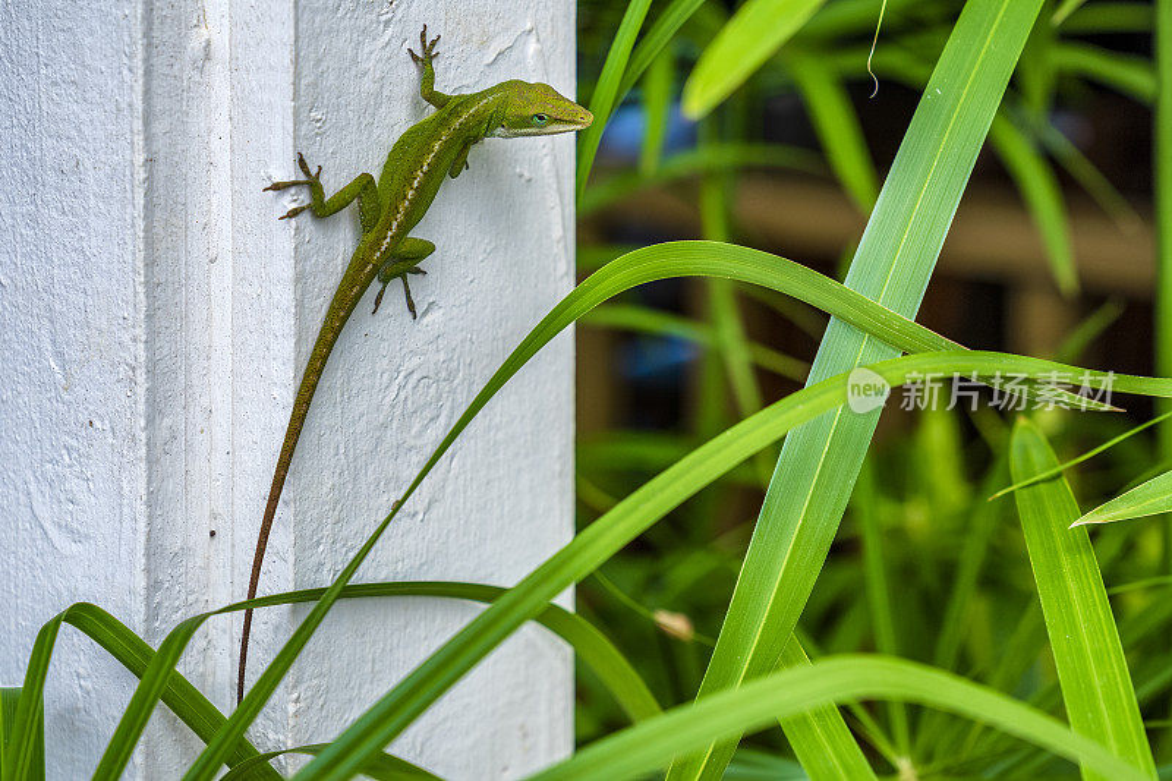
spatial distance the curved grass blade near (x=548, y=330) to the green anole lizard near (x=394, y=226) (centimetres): 5.5
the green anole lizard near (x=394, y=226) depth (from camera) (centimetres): 33.7
